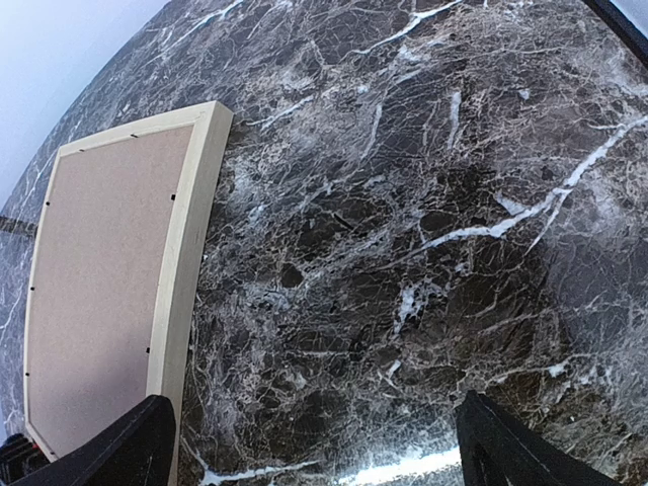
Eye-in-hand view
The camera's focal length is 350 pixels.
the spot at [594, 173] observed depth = 15.2 cm.
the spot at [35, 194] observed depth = 49.0 cm.
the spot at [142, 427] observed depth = 7.4 cm.
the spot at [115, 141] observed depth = 32.8 cm.
